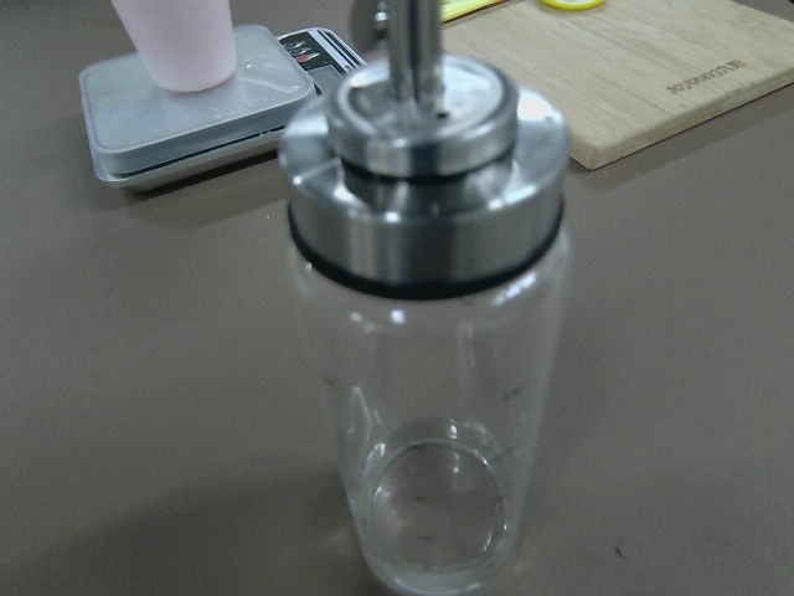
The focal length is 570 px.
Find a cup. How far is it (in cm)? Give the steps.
Position in the image: (182, 37)
Edge pixels: (134, 45), (233, 45)
Apparent size = 233 - 134 = 99 px
Real size ~ 6.1 cm
Distance from the camera = focal length * real size / apparent size = 570 * 6.1 / 99 = 35.1 cm
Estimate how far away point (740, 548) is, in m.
0.20
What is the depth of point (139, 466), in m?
0.24
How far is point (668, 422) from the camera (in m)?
0.24
